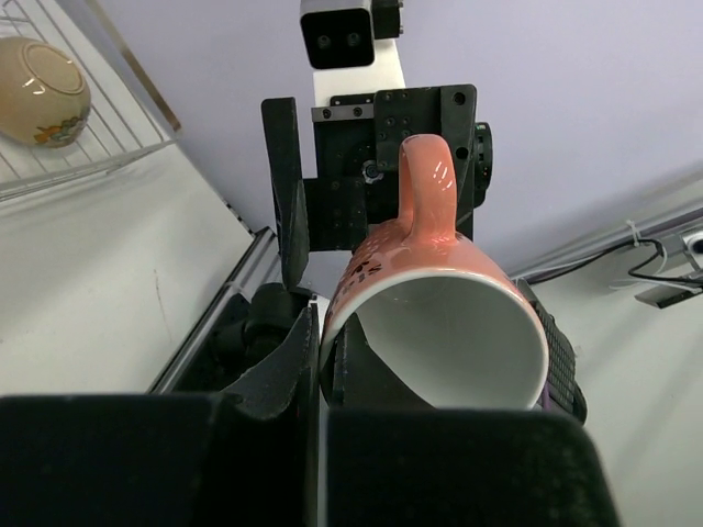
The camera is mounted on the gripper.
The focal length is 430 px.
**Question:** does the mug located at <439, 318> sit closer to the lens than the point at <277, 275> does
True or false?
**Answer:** True

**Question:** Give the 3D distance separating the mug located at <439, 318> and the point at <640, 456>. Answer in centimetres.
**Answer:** 128.5 centimetres

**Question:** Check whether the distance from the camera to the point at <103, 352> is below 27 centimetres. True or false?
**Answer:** False

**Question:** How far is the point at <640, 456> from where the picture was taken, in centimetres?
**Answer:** 111.4 centimetres

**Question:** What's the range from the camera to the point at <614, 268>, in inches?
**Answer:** 27.9 inches

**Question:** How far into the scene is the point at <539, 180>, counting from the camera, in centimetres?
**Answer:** 69.0 centimetres

